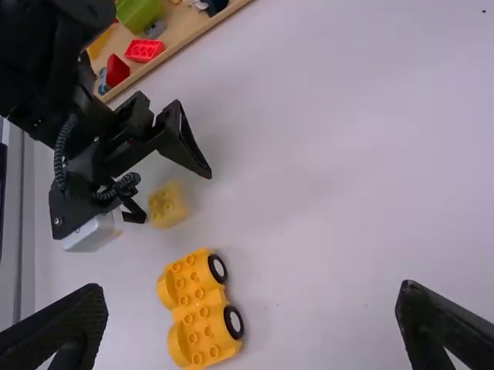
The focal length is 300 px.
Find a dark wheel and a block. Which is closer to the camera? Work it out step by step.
Dark wheel: pixel (234, 321), depth ≈ 26.1 cm
Block: pixel (168, 210), depth ≈ 31.7 cm
Compare the depths: 26.1 < 31.7
Closer to the camera: dark wheel
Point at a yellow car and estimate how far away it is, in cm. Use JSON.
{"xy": [206, 333], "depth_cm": 25.1}
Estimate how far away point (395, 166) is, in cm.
26.0
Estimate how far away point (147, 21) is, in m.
0.449
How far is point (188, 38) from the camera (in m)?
0.418
